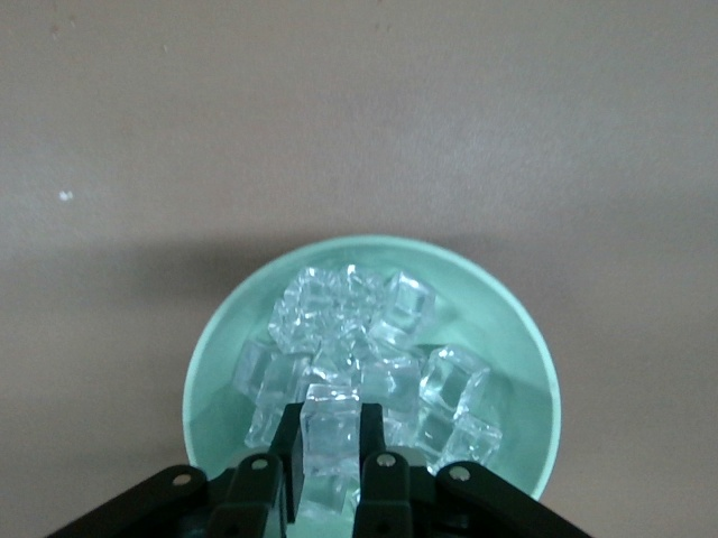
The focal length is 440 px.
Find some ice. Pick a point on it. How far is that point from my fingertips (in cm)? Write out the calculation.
Where the fingertips would meet: pixel (332, 428), depth ≈ 16.4 cm
Ice: pixel (330, 409), depth ≈ 14.9 cm
Ahead = object depth − fingertip depth = 14.9 − 16.4 = -1.5 cm
Right of the fingertips ≈ 0.0 cm
Down from the fingertips ≈ -1.2 cm
Total distance = √(ahead² + right² + down²) = √((-1.5)² + 0.0² + (-1.2)²) = 1.9 cm
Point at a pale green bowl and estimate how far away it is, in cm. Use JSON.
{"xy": [482, 318], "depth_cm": 17.4}
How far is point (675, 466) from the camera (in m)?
0.21
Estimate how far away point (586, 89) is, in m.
0.19
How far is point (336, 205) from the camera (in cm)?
19.8
